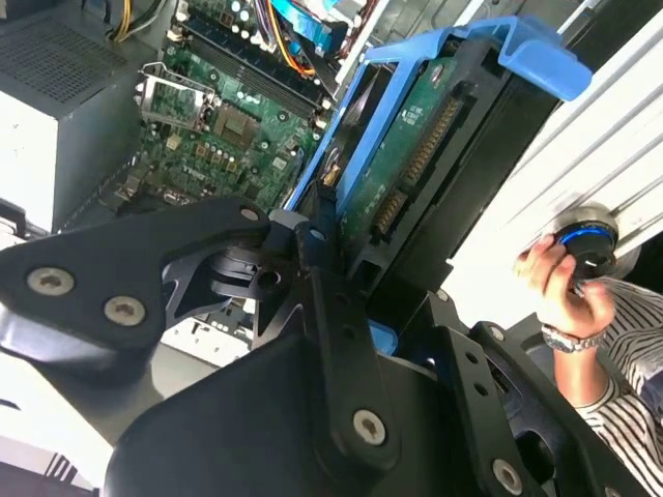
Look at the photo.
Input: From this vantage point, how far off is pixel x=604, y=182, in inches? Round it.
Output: The depth is 16 in.
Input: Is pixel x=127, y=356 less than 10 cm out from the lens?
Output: yes
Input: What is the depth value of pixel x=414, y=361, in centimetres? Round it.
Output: About 11 cm.
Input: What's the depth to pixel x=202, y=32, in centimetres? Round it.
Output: The camera is 34 cm from pixel x=202, y=32.
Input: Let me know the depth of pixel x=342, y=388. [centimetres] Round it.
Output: Looks like 7 cm.
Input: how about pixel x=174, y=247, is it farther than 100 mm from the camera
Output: no
